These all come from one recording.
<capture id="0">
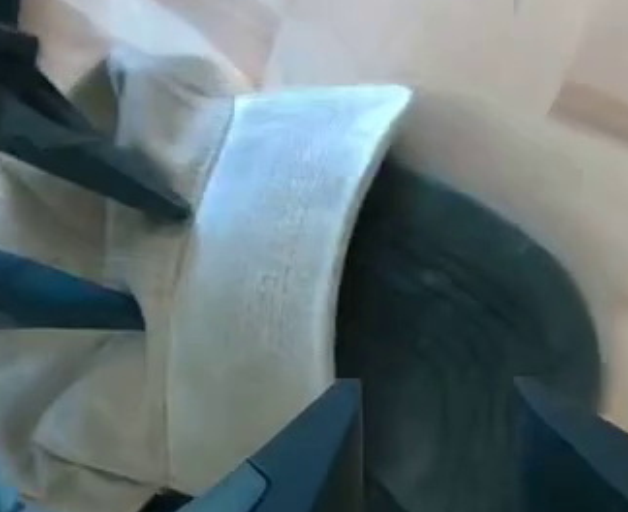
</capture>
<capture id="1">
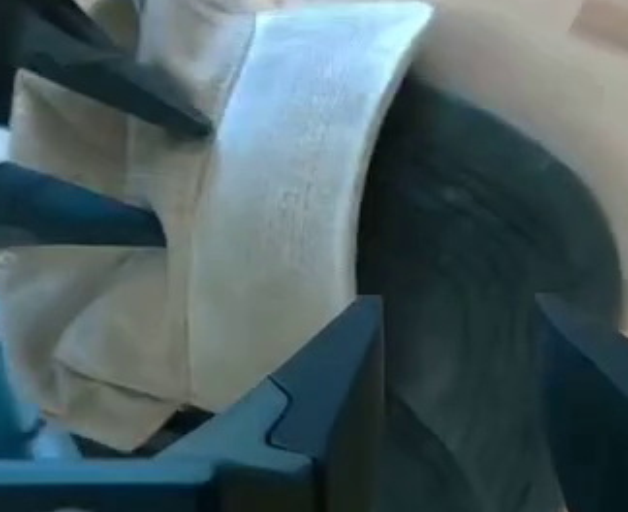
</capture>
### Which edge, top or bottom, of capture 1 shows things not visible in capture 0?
Bottom.

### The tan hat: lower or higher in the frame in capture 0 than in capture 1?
Lower.

